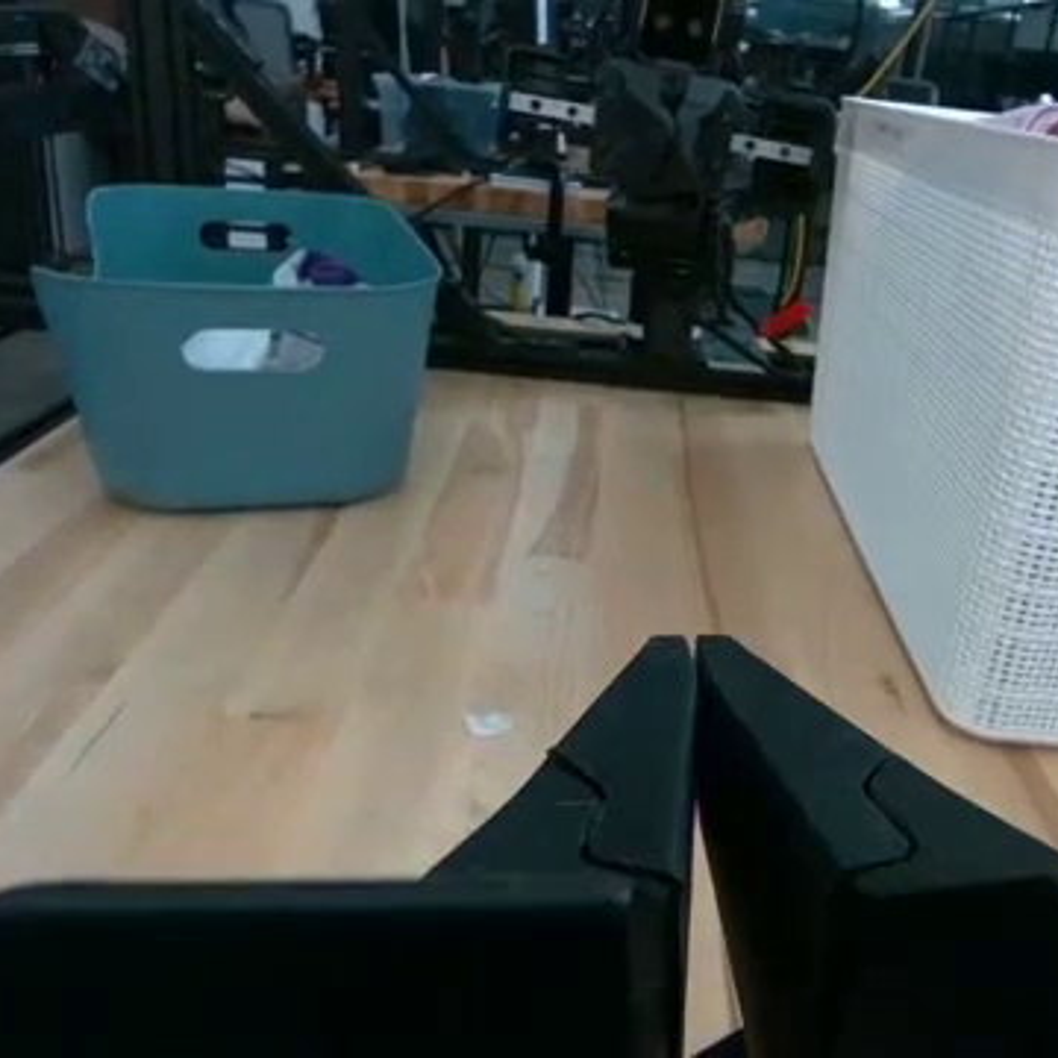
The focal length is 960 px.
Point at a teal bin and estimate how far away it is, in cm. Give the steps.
Position in the image: (210, 439)
Endpoints: (60, 346), (424, 346)
Span in the image = 424 - 60 = 364 px
Physical span ≈ 16.1 cm
Distance from the camera = focal length × physical span / span in the image = 960 × 16.1 / 364 = 42.5 cm
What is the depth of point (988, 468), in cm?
33.3
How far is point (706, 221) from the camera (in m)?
0.677
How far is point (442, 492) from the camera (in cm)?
52.5
